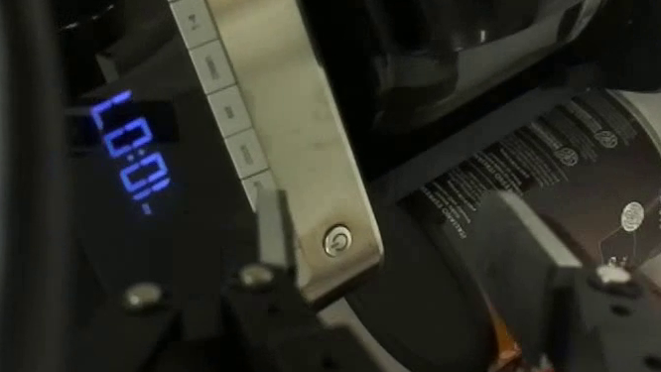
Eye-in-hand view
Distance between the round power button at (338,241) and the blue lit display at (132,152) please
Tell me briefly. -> Around 90 millimeters.
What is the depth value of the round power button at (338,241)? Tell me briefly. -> Approximately 282 millimeters.
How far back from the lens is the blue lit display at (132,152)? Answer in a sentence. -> That's 233 millimeters.
